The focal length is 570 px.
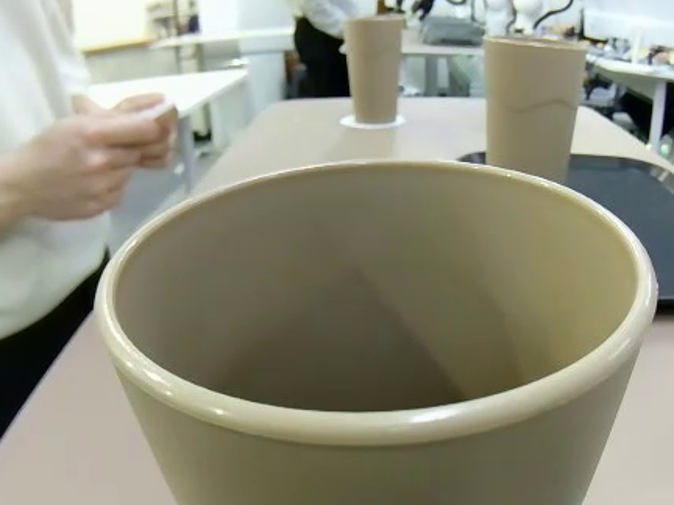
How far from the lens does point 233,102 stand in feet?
13.08

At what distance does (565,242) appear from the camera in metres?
0.10

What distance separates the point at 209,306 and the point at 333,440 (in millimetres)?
61

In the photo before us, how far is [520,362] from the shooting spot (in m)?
0.12

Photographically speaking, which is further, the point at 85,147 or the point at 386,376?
the point at 85,147

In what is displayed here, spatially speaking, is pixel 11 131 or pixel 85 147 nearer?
pixel 85 147

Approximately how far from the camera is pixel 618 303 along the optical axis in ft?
0.27

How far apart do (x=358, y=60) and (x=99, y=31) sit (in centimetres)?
439.9

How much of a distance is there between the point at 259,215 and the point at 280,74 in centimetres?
420.0

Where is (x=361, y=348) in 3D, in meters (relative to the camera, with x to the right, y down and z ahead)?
(0.006, 0.022, 0.129)

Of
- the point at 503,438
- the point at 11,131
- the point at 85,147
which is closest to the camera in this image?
the point at 503,438

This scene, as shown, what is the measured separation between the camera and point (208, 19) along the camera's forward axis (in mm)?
3694

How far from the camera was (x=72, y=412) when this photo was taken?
0.917 feet

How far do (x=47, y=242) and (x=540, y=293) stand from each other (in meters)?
0.51

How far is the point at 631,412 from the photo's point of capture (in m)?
0.26

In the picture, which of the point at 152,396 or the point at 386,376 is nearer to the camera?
the point at 152,396

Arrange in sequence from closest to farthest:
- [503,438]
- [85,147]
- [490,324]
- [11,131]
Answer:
[503,438] < [490,324] < [85,147] < [11,131]

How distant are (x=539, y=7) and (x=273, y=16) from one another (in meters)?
2.49

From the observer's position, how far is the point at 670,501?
0.21 metres

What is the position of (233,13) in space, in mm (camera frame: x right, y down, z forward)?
(-710, -1644, 3622)

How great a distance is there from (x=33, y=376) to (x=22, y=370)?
0.02 m

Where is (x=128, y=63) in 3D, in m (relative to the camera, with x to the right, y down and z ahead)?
(-1.592, -1.470, 4.011)

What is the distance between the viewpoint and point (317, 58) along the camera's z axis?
7.762ft
